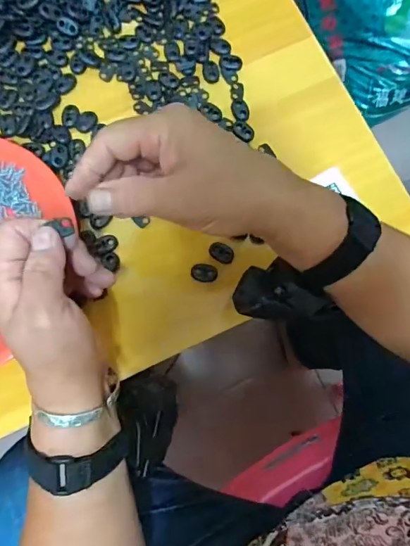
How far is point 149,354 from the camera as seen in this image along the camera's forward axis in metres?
0.340

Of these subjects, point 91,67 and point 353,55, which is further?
point 353,55

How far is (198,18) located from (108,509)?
0.420 m

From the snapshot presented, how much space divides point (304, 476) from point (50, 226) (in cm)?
43.5

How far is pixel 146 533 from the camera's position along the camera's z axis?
13.38 inches

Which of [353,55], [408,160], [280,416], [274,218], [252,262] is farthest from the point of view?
[408,160]

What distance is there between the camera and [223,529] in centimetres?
38.4

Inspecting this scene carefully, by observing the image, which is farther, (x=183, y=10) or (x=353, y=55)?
(x=353, y=55)

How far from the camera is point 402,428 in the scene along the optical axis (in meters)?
0.413

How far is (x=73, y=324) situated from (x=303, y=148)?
274 mm

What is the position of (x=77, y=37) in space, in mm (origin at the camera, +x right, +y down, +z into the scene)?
(-119, -219, 384)

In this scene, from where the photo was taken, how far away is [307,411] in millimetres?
665

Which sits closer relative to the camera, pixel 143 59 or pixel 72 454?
pixel 72 454

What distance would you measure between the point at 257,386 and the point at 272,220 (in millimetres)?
504

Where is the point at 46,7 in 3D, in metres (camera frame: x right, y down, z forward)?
(-0.144, -0.242, 0.377)

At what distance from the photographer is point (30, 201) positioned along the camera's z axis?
1.145 ft

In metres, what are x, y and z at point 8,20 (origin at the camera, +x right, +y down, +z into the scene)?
(-0.180, -0.231, 0.379)

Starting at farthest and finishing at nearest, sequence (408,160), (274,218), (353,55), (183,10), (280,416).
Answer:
(408,160) → (353,55) → (280,416) → (183,10) → (274,218)

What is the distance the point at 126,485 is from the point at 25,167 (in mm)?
260

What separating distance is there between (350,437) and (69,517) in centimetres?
30.6

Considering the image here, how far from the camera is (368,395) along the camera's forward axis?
0.439 m

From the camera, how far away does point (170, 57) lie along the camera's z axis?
0.384m

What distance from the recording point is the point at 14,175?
348 millimetres
